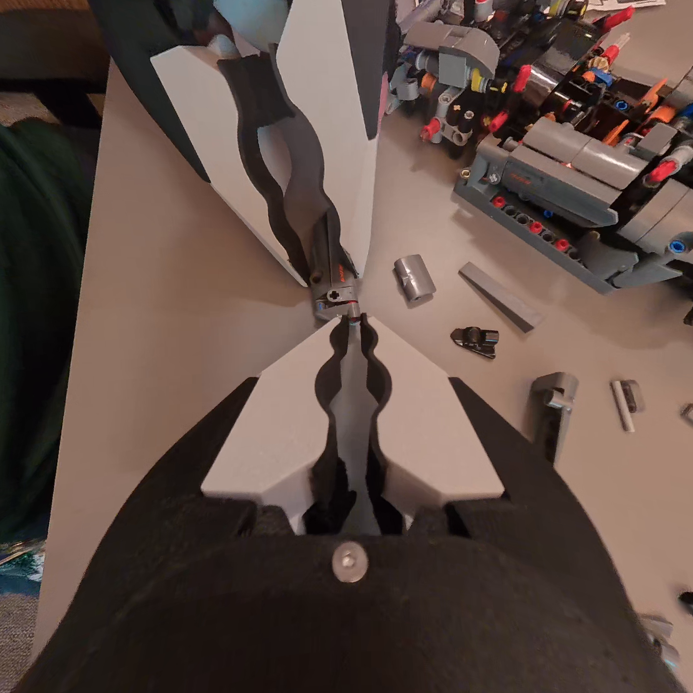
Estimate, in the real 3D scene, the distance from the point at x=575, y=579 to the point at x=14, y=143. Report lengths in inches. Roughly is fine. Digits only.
14
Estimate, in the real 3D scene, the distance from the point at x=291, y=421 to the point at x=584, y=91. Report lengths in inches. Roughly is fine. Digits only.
8
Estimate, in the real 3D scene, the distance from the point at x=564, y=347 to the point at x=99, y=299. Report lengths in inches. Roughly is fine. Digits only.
10
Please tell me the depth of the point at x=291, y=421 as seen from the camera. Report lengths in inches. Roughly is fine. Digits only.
3
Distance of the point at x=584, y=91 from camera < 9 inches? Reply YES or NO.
YES
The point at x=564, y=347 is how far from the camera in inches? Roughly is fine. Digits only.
6
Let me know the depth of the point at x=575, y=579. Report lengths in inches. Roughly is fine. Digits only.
2
